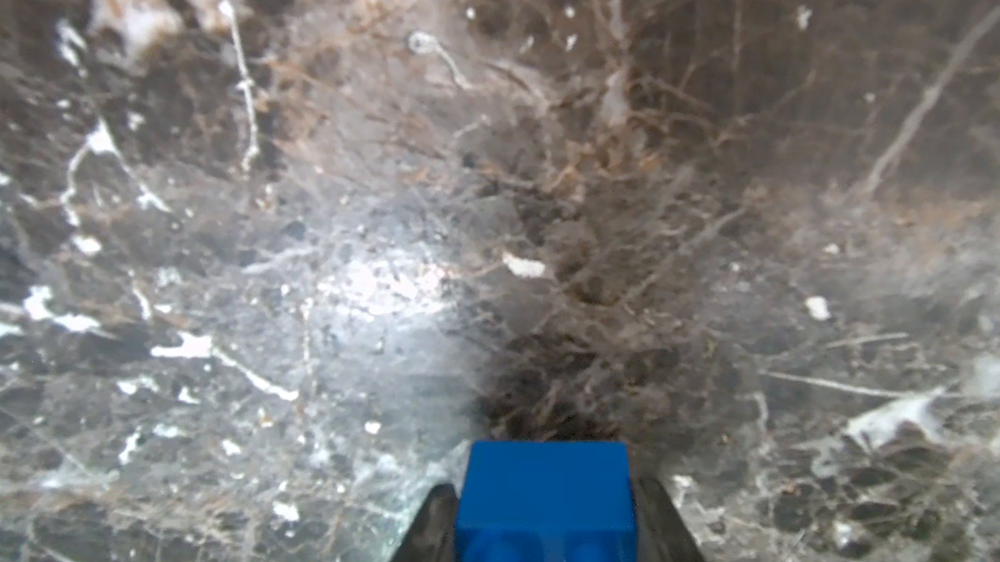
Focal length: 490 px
<question>Where along the depth axis is the small blue brick at (547, 525), counting from the camera?
A. 84 millimetres
B. 197 millimetres
C. 128 millimetres</question>
<answer>A</answer>
